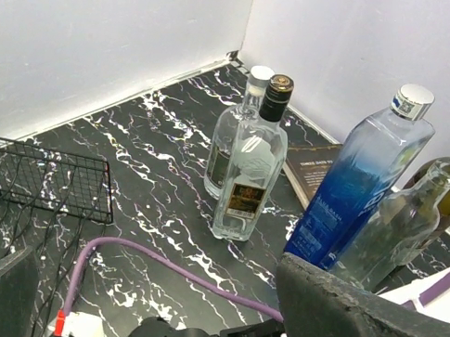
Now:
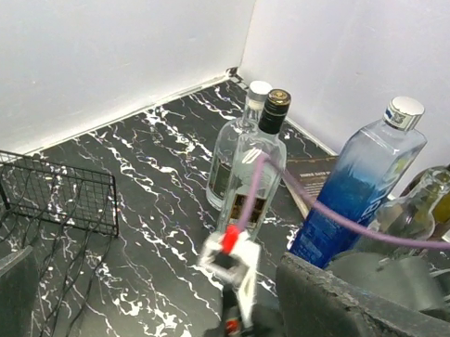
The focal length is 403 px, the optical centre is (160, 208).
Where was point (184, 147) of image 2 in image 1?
[181, 133]
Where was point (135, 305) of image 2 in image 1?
[129, 296]
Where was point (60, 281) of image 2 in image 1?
[53, 271]
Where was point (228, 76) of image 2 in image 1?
[228, 60]
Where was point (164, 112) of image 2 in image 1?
[162, 97]
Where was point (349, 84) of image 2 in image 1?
[353, 69]
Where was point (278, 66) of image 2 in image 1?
[281, 50]
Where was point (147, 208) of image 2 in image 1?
[142, 196]
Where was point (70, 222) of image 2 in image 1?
[64, 209]
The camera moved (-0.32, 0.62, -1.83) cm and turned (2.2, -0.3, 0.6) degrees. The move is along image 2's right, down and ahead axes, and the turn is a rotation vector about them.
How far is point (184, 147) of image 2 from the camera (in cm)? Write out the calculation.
In image 1: (181, 133)
Lens distortion: small
With the camera's turn undone = (181, 133) rotated by (-2.2, 0.3, -0.6) degrees = (182, 149)
Parallax in x = 182 − 184 = -2 px, too small to triangulate
Depth ≈ 82.2 cm
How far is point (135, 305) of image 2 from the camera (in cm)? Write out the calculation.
In image 1: (129, 296)
Lens distortion: small
With the camera's turn undone = (129, 296) rotated by (-2.2, 0.3, -0.6) degrees = (132, 313)
Parallax in y = 313 − 305 = 8 px, too small to triangulate
Depth ≈ 59.1 cm
